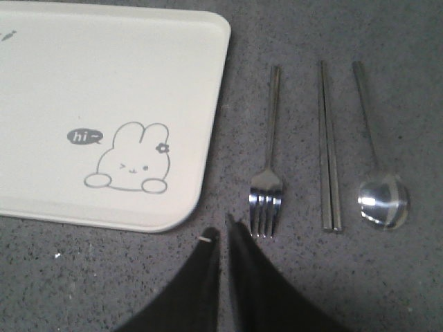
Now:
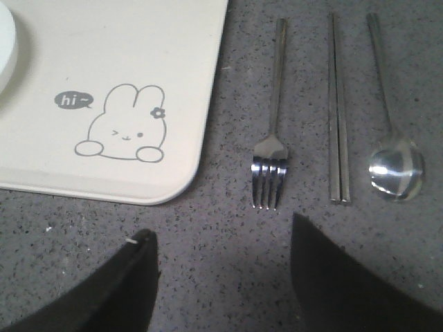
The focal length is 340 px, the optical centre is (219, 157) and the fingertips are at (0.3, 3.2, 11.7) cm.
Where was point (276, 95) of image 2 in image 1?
[271, 133]
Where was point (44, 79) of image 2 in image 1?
[58, 117]
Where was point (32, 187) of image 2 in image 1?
[43, 216]
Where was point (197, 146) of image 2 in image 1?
[199, 179]
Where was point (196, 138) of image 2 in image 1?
[198, 171]
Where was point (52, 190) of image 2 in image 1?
[63, 219]
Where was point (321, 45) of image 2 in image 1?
[311, 88]
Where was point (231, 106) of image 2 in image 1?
[230, 142]
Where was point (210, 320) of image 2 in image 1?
out of view
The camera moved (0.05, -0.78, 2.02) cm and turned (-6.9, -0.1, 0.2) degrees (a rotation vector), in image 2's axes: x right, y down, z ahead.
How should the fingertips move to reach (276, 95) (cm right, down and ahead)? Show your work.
Match in image 1: (271, 133)
Lens distortion: small
Without the rotation = (271, 133) rotated by (6.9, 0.1, -0.2) degrees = (272, 91)
Parallax in x = 272 - 276 = -4 px, too small to triangulate
Depth by eye ~ 27.4 cm
Right of the camera = (x - centre x) * depth / focal length = (276 - 219) * 27.4 / 340 = 4.6 cm
Down from the camera = (y - centre y) * depth / focal length = (95 - 157) * 27.4 / 340 = -5.0 cm
Offset = (right, down, depth) - fingertips = (4.6, -5.0, 27.4) - (0.3, 3.2, 11.7) = (4.3, -8.2, 15.7) cm
Between the fingers? no
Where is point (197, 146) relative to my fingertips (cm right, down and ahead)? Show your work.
Match in image 1: (199, 179)
Lens distortion: small
Without the rotation = (199, 179) rotated by (6.9, 0.1, -0.2) degrees = (200, 138)
Parallax in y = 138 - 146 = -8 px, too small to triangulate
Depth by eye ~ 24.5 cm
Right of the camera = (x - centre x) * depth / focal length = (197 - 219) * 24.5 / 340 = -1.6 cm
Down from the camera = (y - centre y) * depth / focal length = (146 - 157) * 24.5 / 340 = -0.8 cm
Offset = (right, down, depth) - fingertips = (-1.6, -0.8, 24.5) - (0.3, 3.2, 11.7) = (-1.9, -4.0, 12.8) cm
Between the fingers? no
